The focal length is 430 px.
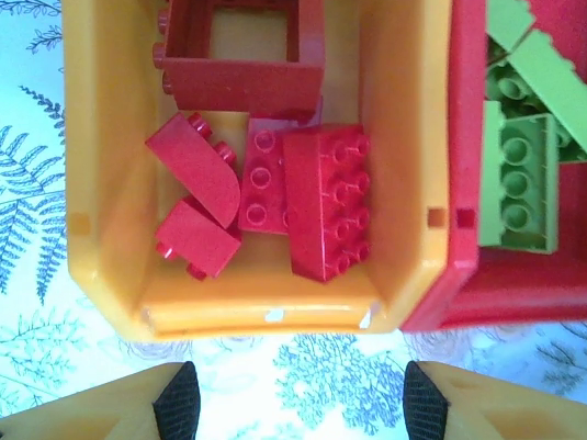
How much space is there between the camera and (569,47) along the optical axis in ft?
0.723

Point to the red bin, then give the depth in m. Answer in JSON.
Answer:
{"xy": [509, 290], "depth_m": 0.184}

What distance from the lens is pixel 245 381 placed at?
218 millimetres

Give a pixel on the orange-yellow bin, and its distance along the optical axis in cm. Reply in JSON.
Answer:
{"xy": [257, 317], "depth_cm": 17.6}

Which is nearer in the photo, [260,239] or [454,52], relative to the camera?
[454,52]

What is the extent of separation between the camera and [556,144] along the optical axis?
19.4 centimetres

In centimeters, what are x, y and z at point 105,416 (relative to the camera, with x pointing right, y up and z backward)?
(-3.1, -3.3, -7.0)

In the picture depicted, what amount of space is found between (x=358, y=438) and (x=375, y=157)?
0.151m

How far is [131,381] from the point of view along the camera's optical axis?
81 mm

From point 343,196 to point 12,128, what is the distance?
0.513 ft

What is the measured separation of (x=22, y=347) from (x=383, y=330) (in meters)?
0.173

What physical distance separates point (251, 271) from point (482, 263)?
11.0 centimetres

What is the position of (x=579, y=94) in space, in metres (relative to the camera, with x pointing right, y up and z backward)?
(0.126, 0.055, -0.187)

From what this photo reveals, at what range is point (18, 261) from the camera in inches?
7.95

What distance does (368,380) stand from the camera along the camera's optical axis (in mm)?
226

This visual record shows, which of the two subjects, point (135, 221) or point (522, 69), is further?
point (522, 69)

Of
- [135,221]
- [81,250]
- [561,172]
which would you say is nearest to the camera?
[81,250]

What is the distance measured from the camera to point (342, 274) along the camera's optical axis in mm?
187

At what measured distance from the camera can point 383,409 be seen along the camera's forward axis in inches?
8.97
